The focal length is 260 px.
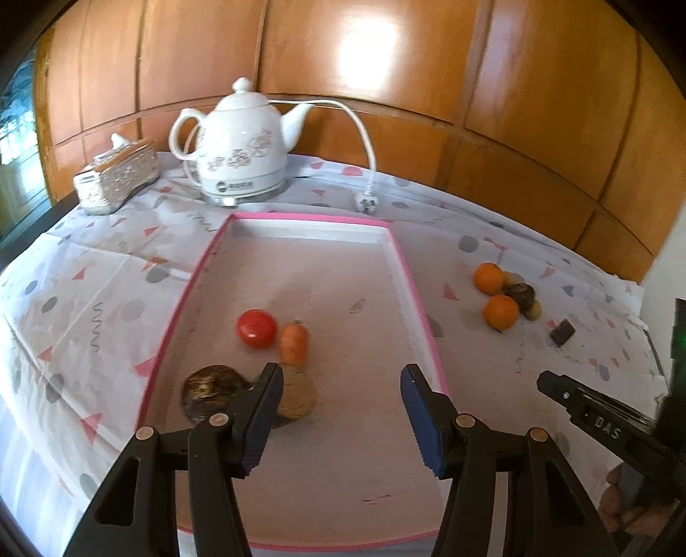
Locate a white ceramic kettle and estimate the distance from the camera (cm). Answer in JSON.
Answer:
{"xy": [242, 145], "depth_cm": 30.0}

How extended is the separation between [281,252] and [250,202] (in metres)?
0.15

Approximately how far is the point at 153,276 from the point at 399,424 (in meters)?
0.27

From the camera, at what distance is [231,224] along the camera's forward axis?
0.28m

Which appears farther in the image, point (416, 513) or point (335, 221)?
point (335, 221)

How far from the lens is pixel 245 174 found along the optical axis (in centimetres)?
32.8

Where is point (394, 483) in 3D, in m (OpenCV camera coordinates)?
(0.033, 0.115, 0.131)

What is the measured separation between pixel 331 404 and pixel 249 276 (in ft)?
0.48

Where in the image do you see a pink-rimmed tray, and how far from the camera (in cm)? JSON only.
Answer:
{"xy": [200, 274], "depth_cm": 20.9}

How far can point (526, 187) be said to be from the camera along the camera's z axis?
0.40 m

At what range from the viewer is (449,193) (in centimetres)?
45.7

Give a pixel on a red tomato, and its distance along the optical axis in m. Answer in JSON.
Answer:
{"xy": [256, 327], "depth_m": 0.178}

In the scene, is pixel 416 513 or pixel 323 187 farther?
pixel 323 187

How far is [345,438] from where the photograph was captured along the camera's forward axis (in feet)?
0.49

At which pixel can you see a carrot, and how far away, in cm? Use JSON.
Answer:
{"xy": [294, 342], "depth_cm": 17.8}

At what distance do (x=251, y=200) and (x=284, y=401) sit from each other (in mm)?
326

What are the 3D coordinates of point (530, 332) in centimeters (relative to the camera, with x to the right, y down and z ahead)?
(23.2, 4.2, 25.9)

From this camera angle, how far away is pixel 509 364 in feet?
0.71

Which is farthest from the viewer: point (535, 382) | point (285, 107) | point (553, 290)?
point (285, 107)

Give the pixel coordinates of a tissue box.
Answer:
(116, 176)

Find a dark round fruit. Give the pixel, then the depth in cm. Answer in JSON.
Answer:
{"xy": [209, 391], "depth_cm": 13.2}

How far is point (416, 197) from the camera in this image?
440 mm

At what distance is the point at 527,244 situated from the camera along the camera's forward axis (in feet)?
1.33
